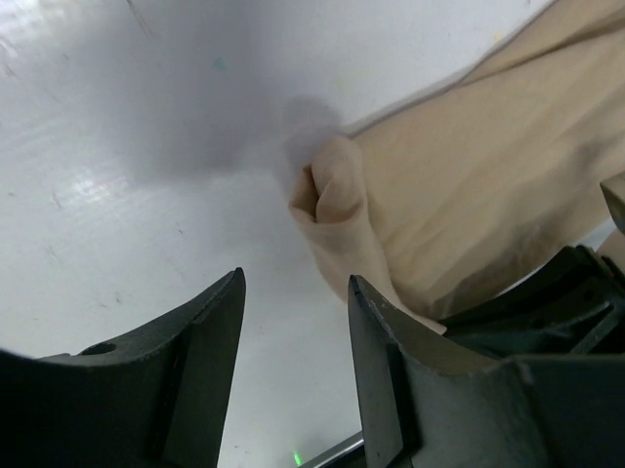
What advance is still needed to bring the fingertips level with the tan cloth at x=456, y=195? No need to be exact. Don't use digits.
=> Ninety-nine millimetres.
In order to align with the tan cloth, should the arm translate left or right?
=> Right.
